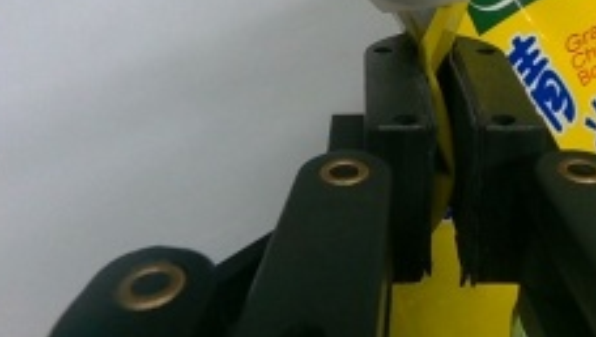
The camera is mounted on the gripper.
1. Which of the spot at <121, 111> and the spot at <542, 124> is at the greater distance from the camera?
the spot at <121, 111>
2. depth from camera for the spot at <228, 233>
7 in
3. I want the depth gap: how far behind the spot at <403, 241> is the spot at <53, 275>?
3 in
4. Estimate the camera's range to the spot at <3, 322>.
7 in
